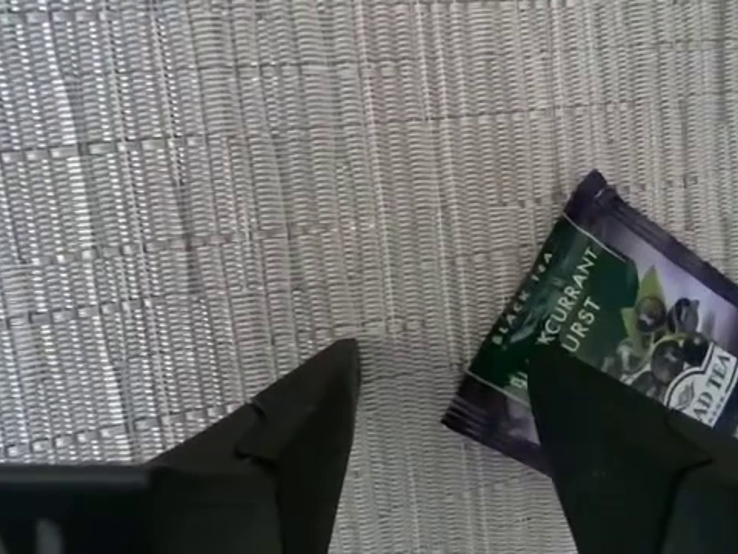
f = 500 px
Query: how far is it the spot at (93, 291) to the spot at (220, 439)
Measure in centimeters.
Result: About 4.9 cm
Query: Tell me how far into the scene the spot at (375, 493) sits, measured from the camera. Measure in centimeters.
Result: About 11.0 cm
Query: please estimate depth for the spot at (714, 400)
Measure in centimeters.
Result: About 11.9 cm
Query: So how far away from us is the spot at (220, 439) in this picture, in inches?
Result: About 2.5 in
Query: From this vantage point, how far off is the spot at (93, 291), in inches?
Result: About 3.8 in
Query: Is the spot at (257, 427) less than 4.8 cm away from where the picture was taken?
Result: No
